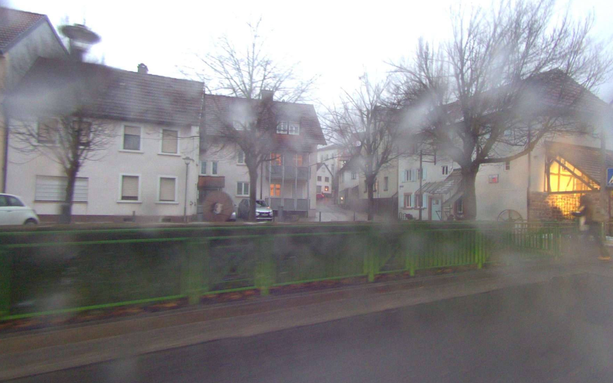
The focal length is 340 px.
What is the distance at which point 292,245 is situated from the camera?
5.19 m

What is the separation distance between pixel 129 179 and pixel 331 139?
12.8 meters

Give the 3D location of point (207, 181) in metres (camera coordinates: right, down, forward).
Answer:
(-8.05, -0.77, 27.86)

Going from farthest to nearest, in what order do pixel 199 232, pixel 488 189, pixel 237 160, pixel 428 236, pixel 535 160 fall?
pixel 237 160, pixel 488 189, pixel 535 160, pixel 428 236, pixel 199 232

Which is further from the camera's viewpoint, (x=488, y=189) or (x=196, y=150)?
(x=196, y=150)

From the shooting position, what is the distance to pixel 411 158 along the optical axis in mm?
30500

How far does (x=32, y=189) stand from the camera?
18729mm

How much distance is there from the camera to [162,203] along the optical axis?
21309 mm

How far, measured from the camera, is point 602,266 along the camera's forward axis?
8.05m

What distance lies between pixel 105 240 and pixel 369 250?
12.9 ft

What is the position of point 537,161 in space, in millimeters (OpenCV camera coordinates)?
(14003, -1733, 20767)

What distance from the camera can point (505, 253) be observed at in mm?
7875

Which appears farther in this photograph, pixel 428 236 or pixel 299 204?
pixel 299 204

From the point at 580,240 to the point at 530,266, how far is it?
3.52 metres

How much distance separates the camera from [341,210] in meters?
6.07

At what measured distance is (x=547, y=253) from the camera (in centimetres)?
906

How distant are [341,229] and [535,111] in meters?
8.03

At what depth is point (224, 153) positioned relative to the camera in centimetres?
2992

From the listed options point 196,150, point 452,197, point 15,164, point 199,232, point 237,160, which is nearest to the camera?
point 199,232

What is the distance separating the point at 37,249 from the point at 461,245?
283 inches

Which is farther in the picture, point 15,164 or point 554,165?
point 554,165

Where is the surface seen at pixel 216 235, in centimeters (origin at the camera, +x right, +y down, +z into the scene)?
(-122, 57, 459)

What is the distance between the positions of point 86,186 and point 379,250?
64.1 feet
